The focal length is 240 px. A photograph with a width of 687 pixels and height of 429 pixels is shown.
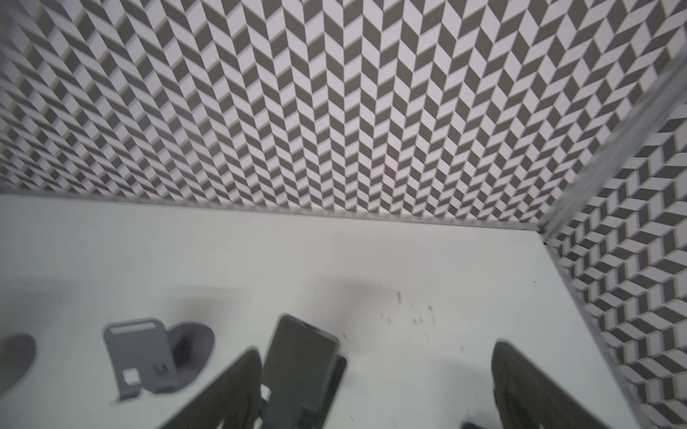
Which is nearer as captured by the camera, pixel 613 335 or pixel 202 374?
pixel 202 374

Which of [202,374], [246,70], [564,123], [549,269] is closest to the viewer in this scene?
[202,374]

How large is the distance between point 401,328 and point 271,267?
24.6 centimetres

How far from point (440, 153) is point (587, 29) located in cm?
23.0

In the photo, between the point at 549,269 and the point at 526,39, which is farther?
the point at 549,269

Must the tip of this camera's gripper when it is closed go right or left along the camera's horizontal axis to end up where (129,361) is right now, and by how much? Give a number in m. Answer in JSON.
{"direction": "left", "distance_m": 0.252}

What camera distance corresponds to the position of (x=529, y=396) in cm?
6.3

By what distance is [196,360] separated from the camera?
0.328 m

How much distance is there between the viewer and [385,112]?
0.393m

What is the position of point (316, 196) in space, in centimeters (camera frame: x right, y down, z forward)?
(-9.0, -5.2, 51.6)

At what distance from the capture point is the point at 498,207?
0.529 m

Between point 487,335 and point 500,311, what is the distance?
2.18 inches

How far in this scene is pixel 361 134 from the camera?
420 mm

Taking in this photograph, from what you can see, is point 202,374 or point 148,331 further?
point 202,374

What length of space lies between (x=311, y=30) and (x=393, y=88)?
135mm

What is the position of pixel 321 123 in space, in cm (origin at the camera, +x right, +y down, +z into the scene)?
(-6.2, -15.7, 40.7)

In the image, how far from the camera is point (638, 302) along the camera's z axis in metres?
0.373

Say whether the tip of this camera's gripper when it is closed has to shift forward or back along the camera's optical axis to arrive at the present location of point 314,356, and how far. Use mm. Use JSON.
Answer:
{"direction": "forward", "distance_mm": 135}

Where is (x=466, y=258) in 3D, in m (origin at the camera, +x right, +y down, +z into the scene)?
(0.218, 0.067, 0.488)

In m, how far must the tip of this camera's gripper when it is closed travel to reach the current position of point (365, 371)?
0.284

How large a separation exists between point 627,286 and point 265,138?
0.650m

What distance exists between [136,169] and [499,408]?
64.6cm

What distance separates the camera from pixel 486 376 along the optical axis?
34.6 cm

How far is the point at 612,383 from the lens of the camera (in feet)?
1.180

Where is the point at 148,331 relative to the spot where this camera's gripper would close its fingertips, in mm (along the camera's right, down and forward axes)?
(-231, 60, 166)

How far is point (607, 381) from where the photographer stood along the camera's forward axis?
0.359 metres

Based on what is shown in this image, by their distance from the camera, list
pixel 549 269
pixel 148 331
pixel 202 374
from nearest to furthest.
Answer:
pixel 148 331 < pixel 202 374 < pixel 549 269
